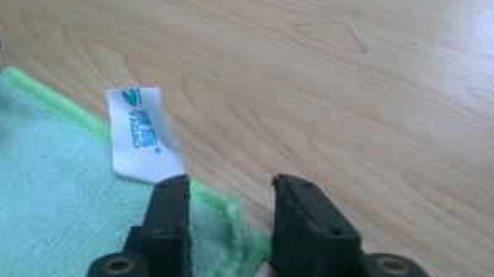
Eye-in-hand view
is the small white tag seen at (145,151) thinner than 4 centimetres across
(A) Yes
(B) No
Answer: (A)
